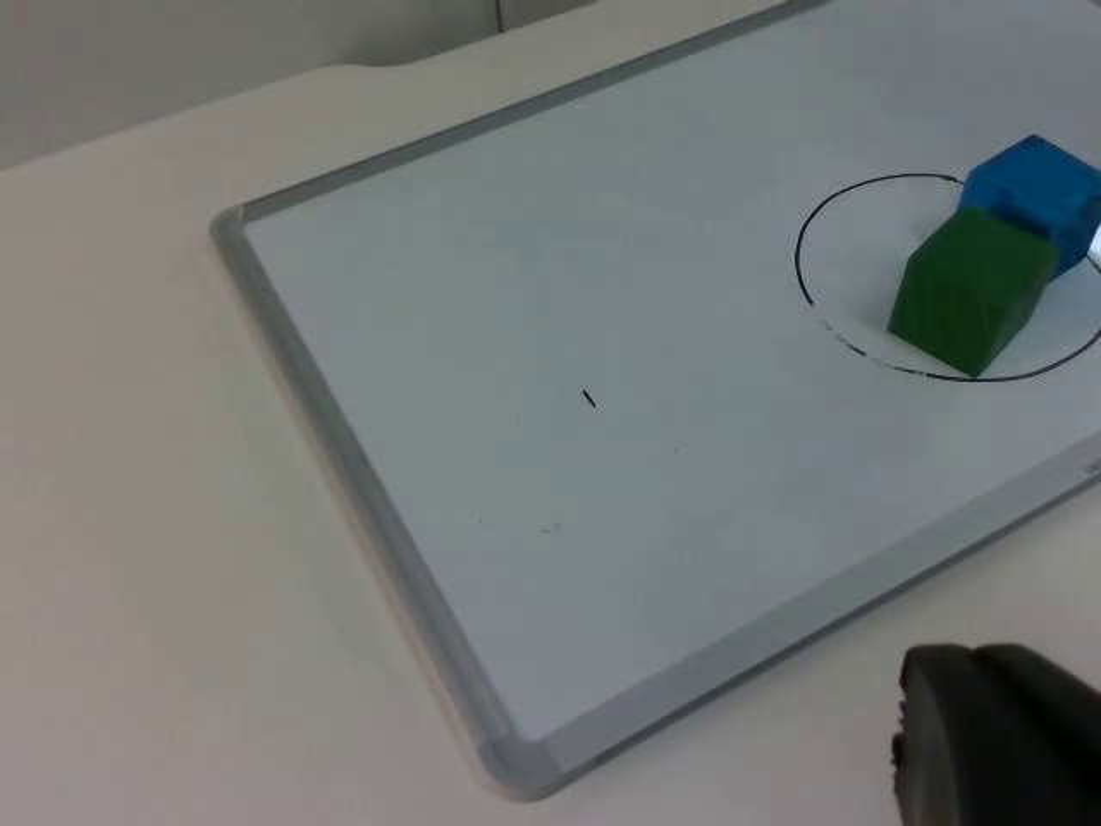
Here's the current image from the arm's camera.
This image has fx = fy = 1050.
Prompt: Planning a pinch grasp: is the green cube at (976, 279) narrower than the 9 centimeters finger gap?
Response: yes

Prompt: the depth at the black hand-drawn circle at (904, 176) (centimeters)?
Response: 59.6 centimeters

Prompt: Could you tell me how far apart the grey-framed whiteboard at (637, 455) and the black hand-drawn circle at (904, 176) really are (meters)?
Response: 0.248 meters

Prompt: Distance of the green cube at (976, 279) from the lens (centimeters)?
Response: 47.0 centimeters

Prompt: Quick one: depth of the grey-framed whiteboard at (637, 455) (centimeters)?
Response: 48.2 centimeters

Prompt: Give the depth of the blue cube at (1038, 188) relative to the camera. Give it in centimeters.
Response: 50.1 centimeters

